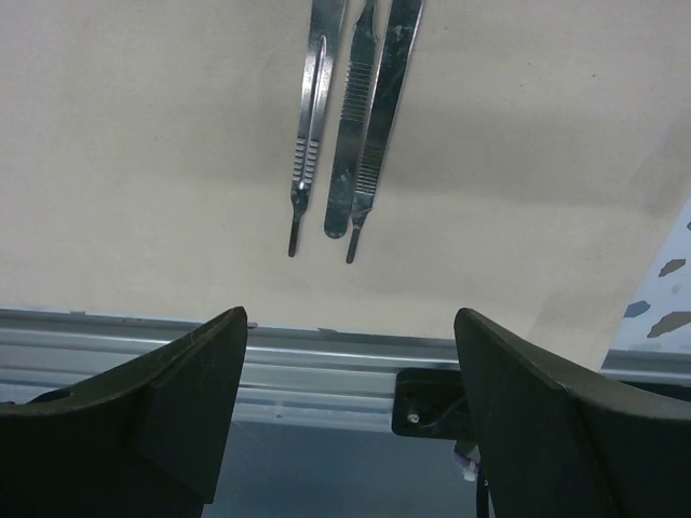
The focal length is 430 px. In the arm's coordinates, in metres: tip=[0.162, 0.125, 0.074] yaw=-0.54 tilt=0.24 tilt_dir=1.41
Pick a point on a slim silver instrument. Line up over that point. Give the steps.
Slim silver instrument: at (404, 16)
Spot straight below the gripper: (364, 217)
Gap right in the picture ≈ 0.012 m
Gap up in the picture ≈ 0.084 m
Picture right, in the arm's axes = (cos(yaw), sin(yaw)) = (cos(-0.54), sin(-0.54)) = (0.858, -0.514)
Picture up, in the arm's axes = (-sin(yaw), cos(yaw)) = (0.514, 0.858)
Move = gap right × picture right + gap up × picture up = 0.012 × (0.858, -0.514) + 0.084 × (0.514, 0.858) = (0.053, 0.066) m
New position = tip + move = (0.162, 0.125) + (0.053, 0.066) = (0.215, 0.191) m
Distance to move = √(0.053² + 0.066²) = 0.085 m
Lined up to begin with (within 0.02 m)? 0.085 ≥ 0.02, so no
